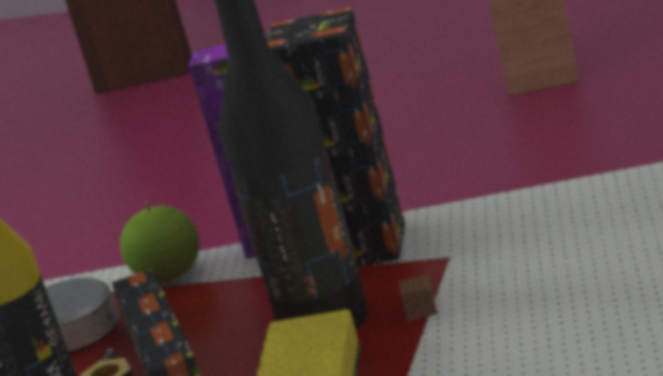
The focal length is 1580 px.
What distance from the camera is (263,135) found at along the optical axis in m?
1.187

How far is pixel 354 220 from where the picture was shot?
53.15 inches

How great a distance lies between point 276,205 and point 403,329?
14.4cm

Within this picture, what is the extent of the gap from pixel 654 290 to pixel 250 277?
1.207 ft

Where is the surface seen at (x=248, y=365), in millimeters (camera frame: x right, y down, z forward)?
(-66, 141, 1255)

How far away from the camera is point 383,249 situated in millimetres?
1359

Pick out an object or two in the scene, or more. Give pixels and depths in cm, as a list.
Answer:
- box [160, 344]: 122.8 cm
- sponge [308, 370]: 115.0 cm

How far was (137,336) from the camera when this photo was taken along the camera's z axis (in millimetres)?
1250

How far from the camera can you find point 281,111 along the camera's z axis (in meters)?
1.188

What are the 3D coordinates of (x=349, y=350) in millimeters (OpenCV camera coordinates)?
(13, 122, 1189)

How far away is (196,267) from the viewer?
1.447m

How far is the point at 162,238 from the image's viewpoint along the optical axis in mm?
1397

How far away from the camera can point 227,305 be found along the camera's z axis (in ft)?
4.467
